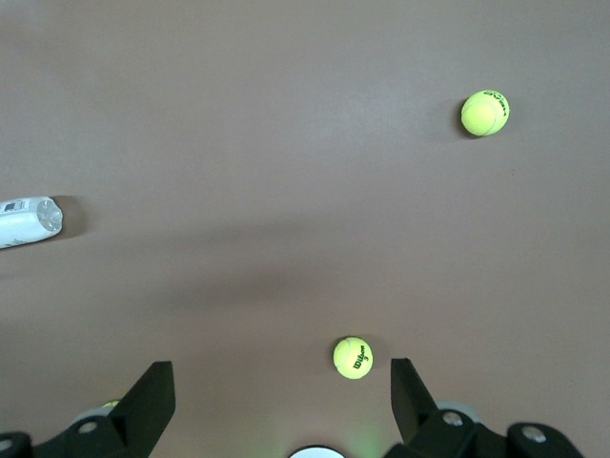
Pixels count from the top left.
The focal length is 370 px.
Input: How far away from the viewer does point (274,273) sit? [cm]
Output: Roughly 65.9 cm.
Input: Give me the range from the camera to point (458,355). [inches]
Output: 26.7 in from the camera.
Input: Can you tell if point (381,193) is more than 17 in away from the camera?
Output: yes
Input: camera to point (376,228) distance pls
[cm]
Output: Roughly 63.9 cm.
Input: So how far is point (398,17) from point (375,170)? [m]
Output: Around 0.239 m, point to point.
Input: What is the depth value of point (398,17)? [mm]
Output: That's 573 mm.
